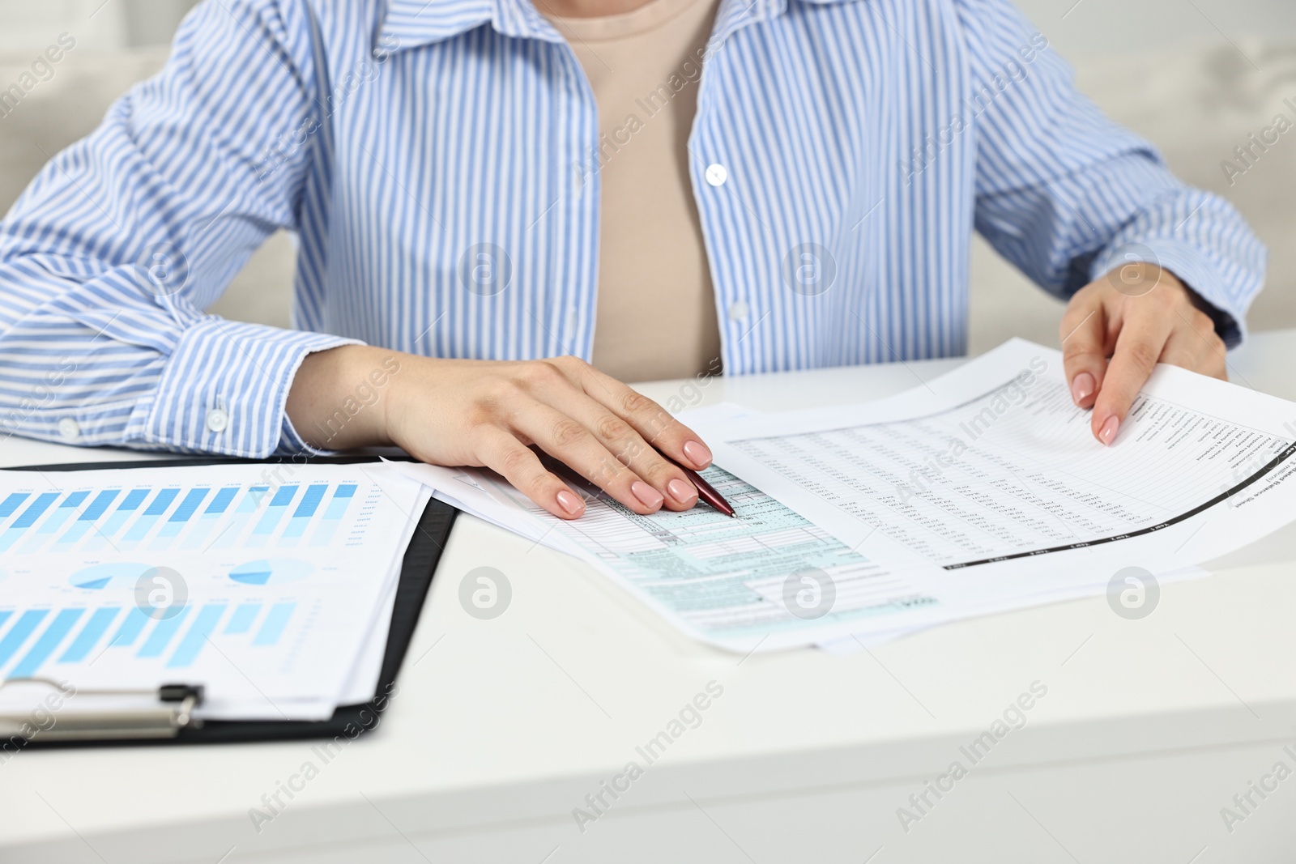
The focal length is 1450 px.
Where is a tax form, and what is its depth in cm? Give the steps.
Location: (705, 559)
Edge pixels: (398, 466), (935, 602)
Span in pixels = sqrt((935 - 398)**2 + (602 - 466)**2) = 554 px
Physical span ~ 22.5 cm
Distance from the camera = focal length * physical span / span in pixels = 1450 * 22.5 / 554 = 58.9 cm
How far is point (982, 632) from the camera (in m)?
0.54
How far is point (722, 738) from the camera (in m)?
0.49
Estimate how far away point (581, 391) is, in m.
0.71
